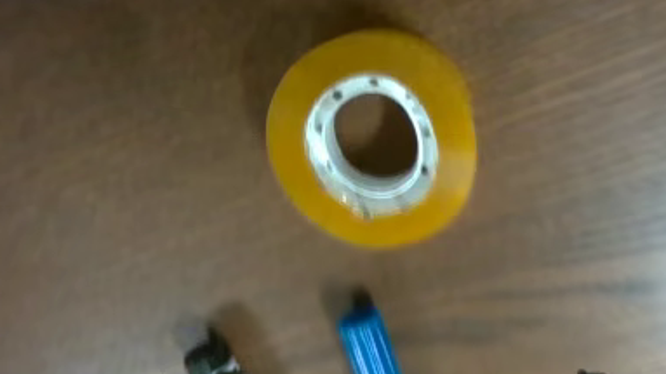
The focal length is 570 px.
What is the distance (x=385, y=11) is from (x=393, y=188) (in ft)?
0.156

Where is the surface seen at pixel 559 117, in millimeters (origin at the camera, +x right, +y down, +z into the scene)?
(63, -19, 150)

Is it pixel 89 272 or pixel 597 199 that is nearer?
pixel 597 199

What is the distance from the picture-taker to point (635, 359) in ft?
0.553

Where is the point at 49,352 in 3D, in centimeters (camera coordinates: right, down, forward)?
(-10.1, 6.0, 21.8)

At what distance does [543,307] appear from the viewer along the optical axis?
0.556 feet

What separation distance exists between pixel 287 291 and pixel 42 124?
0.091 metres

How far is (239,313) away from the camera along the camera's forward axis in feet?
0.639

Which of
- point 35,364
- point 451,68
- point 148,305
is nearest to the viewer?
point 451,68

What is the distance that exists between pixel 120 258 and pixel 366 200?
92mm

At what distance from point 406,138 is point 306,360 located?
8.7cm

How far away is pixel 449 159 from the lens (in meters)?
0.142

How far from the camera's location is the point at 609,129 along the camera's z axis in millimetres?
147

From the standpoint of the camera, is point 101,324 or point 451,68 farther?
point 101,324

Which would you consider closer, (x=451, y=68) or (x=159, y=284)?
(x=451, y=68)

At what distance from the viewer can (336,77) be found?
0.141m

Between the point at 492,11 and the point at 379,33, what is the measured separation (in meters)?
0.033

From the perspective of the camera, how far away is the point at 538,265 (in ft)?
0.542

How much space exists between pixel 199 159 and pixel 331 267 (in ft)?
0.171

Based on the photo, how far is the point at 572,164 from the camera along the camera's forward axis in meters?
0.153

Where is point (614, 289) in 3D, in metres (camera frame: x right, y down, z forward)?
(0.086, 0.032, 0.162)

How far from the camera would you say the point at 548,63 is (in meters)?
0.146

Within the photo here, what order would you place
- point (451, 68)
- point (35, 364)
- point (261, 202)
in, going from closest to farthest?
point (451, 68) → point (261, 202) → point (35, 364)
